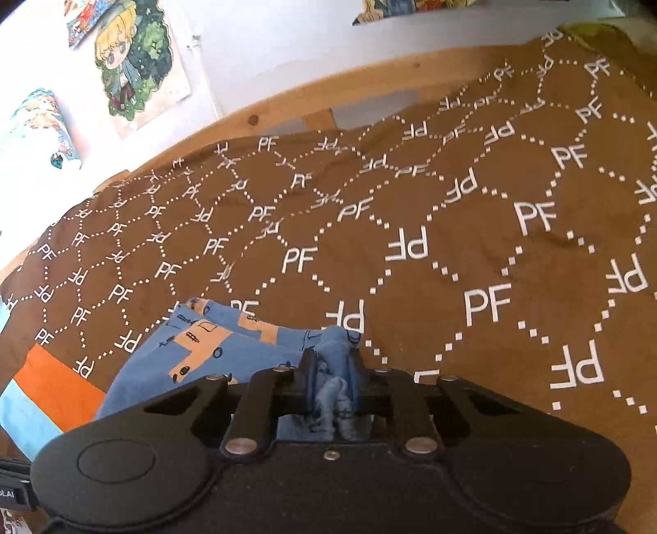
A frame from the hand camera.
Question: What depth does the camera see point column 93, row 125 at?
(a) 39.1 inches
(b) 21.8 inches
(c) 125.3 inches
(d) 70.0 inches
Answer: b

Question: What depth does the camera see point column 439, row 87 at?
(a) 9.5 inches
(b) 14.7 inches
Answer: b

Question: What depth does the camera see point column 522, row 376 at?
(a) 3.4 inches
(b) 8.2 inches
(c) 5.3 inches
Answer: c

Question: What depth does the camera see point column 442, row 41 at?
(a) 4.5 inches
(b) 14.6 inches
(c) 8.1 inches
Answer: b

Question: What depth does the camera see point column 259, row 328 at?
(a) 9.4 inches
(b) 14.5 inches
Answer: a

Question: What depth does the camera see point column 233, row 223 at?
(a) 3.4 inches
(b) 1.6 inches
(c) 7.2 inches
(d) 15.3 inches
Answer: d

